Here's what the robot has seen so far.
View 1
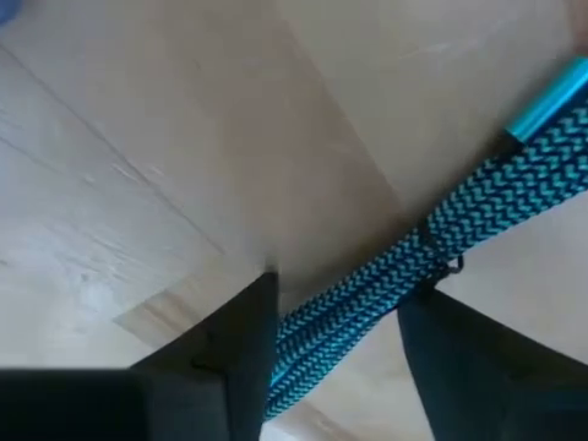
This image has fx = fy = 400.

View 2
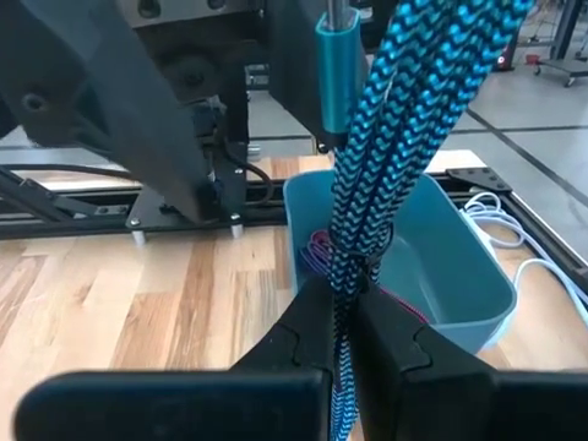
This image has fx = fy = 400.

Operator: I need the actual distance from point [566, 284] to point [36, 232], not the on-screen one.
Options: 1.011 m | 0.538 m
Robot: 0.538 m
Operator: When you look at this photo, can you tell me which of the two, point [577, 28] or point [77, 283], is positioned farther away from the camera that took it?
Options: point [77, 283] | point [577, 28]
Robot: point [577, 28]
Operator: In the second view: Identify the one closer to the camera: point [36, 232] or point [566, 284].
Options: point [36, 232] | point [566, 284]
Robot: point [566, 284]
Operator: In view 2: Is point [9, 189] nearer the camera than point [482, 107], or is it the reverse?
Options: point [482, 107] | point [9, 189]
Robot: point [9, 189]
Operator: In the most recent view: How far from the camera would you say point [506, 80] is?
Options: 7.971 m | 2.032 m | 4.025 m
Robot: 4.025 m
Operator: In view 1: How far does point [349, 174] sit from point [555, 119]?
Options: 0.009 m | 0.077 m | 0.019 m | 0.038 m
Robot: 0.038 m
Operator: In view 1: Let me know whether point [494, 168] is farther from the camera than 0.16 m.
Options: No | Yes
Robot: No
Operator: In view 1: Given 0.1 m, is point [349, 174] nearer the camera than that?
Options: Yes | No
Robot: Yes
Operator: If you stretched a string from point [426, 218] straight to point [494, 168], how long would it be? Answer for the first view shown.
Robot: 0.016 m
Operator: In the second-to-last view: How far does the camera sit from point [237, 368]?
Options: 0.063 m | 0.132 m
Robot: 0.063 m
